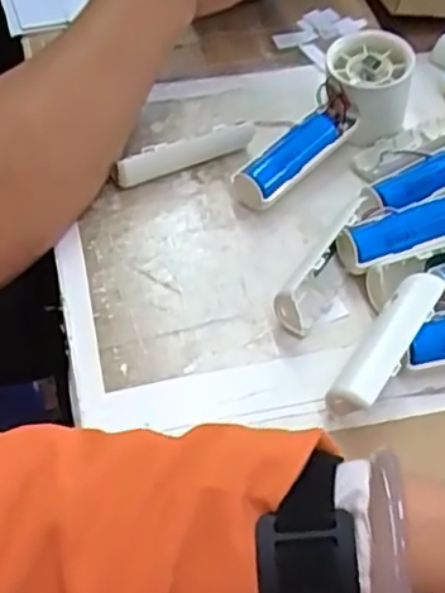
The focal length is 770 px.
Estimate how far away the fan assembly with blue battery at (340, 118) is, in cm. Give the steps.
Edges: (391, 33), (260, 210)
True size ≈ 14.7 cm
Apparent size = √((391 − 260)² + (210 − 33)²) = 220 px
Distance = focal length × true size ÷ apparent size = 770 × 14.7 ÷ 220 = 51.5 cm
